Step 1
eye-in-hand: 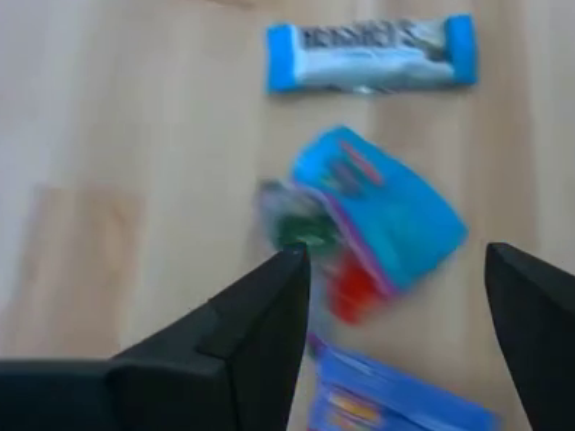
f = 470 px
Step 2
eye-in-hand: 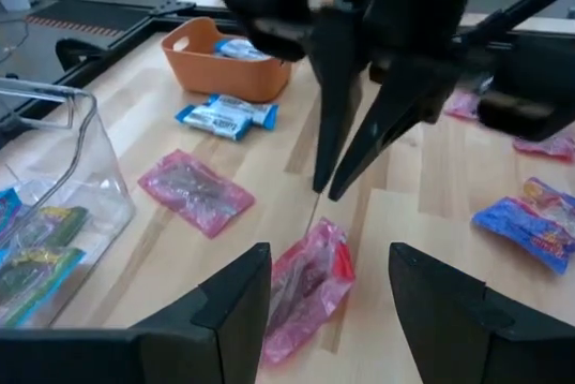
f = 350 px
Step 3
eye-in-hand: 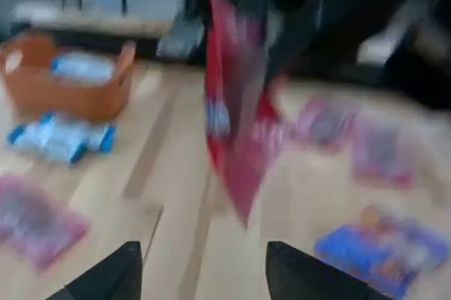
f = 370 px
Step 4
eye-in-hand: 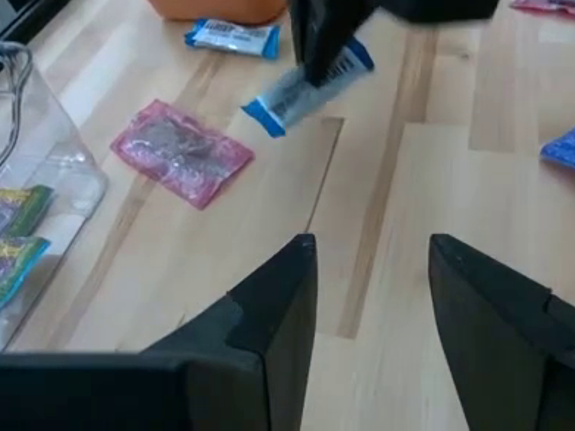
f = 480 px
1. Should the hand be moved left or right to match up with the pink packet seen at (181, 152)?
left
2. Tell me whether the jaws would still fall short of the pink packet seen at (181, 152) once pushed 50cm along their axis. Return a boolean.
false
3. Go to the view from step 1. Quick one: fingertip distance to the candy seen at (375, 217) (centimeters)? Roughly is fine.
8
